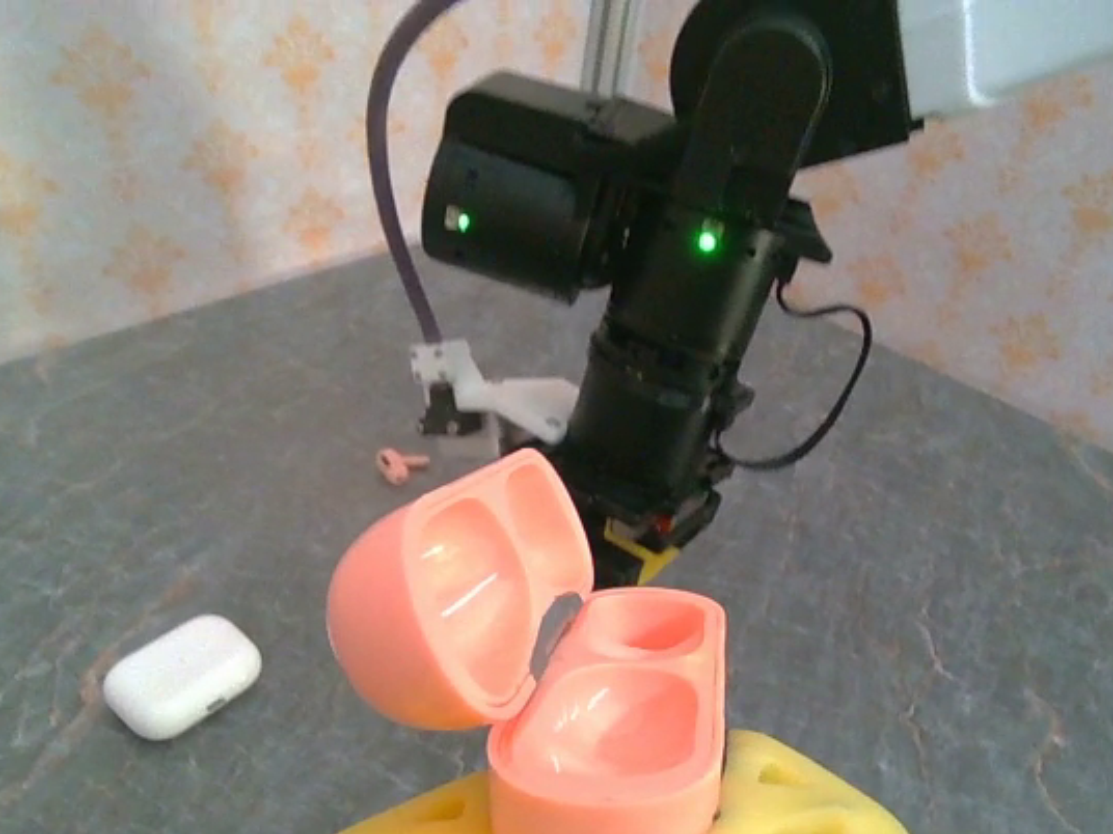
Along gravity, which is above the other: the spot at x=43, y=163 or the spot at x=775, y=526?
spot at x=43, y=163
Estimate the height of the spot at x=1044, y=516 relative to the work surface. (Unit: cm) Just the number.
0.0
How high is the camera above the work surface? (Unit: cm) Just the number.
32.5
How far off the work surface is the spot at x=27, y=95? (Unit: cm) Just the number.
15.0
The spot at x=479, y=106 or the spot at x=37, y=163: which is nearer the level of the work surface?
spot at x=37, y=163
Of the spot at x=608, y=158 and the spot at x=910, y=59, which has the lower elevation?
spot at x=608, y=158
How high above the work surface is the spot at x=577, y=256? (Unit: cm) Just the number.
20.7
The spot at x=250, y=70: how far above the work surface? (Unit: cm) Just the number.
15.3
